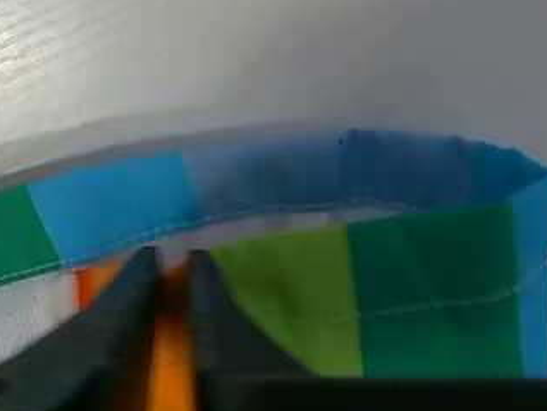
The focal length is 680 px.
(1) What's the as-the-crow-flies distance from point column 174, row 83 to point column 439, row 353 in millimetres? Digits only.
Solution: 80
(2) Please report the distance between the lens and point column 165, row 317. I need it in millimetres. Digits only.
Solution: 149
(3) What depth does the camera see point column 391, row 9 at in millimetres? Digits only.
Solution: 148
